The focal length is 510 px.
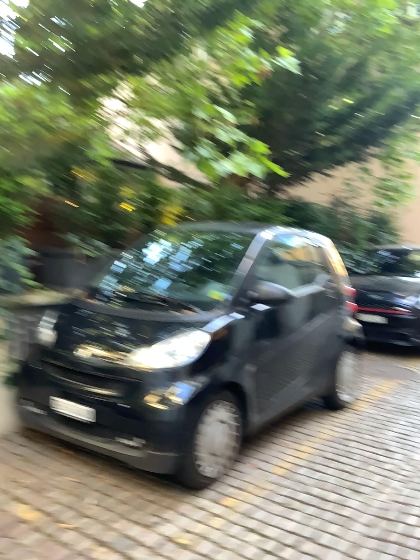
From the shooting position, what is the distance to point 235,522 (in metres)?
2.46

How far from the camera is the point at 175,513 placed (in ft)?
8.25

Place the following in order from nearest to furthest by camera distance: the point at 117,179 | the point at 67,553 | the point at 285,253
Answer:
the point at 67,553
the point at 285,253
the point at 117,179

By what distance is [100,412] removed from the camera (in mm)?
2733

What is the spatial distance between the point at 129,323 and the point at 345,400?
231 centimetres

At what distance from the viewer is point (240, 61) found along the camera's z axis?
4613 millimetres

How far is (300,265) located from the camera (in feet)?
13.6

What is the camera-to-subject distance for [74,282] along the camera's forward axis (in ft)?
13.0

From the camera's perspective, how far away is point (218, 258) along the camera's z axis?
4603mm

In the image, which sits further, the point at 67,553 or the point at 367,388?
the point at 367,388

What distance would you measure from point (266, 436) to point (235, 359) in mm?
740

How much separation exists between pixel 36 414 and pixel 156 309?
0.94 m

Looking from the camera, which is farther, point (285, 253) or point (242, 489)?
point (285, 253)

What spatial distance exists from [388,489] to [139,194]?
337 centimetres

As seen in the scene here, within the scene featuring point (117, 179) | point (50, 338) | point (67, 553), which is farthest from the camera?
point (117, 179)

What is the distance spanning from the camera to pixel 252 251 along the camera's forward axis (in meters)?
3.57

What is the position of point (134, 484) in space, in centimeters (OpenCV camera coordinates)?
(-41, 111, 276)

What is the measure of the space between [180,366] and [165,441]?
384 mm

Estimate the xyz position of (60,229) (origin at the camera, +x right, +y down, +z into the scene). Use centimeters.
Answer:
(-124, -41, 422)

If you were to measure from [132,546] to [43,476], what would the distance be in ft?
2.66

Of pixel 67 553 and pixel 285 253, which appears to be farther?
pixel 285 253

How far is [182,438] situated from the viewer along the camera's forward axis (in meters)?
2.71

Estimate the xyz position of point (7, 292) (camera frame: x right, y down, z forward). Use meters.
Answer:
(-1.45, 0.09, 3.65)
